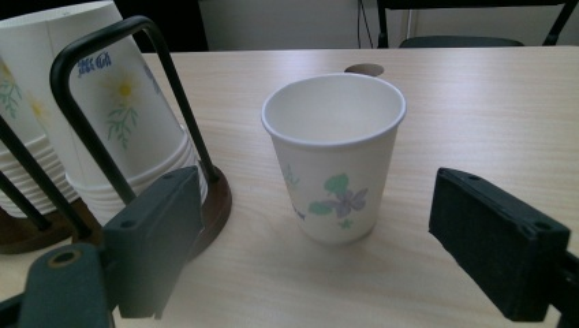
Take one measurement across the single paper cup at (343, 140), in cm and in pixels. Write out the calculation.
True size ≈ 9.3 cm
Edges: (321, 76), (374, 224)
Size in pixels = sqrt((374 - 321)^2 + (224 - 76)^2) = 157 px
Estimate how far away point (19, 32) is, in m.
0.119
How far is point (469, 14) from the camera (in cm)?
117.3
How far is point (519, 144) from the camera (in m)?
0.226
